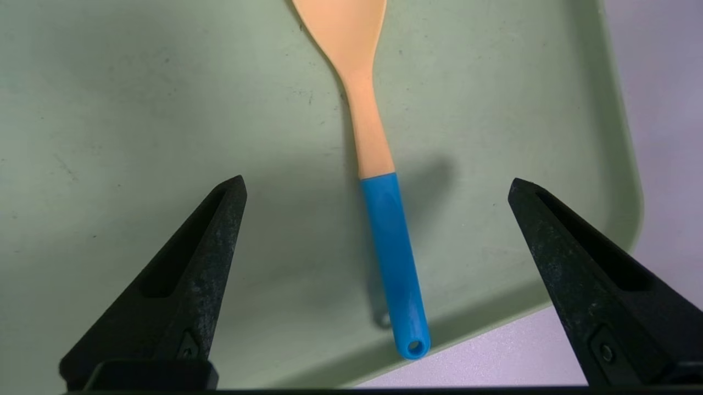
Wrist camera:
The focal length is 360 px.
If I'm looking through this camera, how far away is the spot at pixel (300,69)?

Estimated at 14.2 centimetres.

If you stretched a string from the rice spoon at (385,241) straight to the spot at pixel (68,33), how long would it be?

~14.3 centimetres

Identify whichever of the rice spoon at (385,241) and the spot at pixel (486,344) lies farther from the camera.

Probably the spot at pixel (486,344).

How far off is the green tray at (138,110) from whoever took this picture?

13.7 centimetres or so.

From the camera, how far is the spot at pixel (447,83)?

Maybe 14.9 centimetres.

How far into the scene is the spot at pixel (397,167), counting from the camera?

About 15.1 centimetres.

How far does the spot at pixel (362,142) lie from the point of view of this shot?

I'd say 13.9 centimetres.

